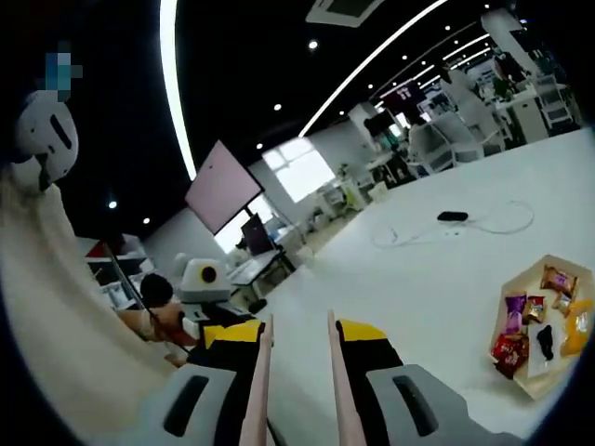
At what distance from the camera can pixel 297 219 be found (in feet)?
17.15

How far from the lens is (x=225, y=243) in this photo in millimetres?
4424

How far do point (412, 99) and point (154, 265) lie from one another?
5.12 m

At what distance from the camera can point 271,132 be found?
172.39 inches

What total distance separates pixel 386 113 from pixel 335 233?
270.4 centimetres

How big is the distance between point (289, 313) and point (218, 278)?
0.42 metres

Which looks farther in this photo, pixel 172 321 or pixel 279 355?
pixel 279 355

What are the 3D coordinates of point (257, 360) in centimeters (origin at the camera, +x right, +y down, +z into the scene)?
(-1.8, 5.3, 6.7)

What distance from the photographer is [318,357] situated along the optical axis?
1.179ft

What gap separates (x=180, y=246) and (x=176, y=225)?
541 mm

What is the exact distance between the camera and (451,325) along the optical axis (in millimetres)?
222

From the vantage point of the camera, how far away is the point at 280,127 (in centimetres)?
442.3

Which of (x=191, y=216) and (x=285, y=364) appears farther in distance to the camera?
(x=191, y=216)

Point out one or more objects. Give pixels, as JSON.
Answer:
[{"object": "tray", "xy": [567, 263]}]

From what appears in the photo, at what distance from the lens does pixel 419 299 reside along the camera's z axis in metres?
0.33

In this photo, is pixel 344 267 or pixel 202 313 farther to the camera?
pixel 344 267

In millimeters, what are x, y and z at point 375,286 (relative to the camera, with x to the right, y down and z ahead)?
(191, 145, 469)

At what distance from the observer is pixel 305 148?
18.048 ft
